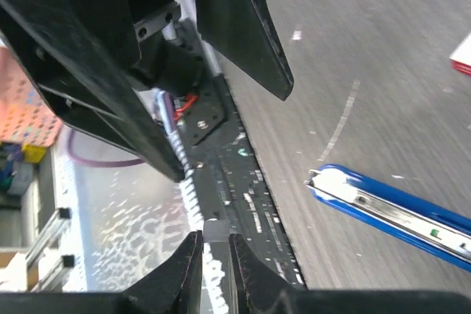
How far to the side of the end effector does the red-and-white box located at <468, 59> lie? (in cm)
right by 17.2 cm
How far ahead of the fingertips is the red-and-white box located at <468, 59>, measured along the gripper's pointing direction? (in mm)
about 133 mm
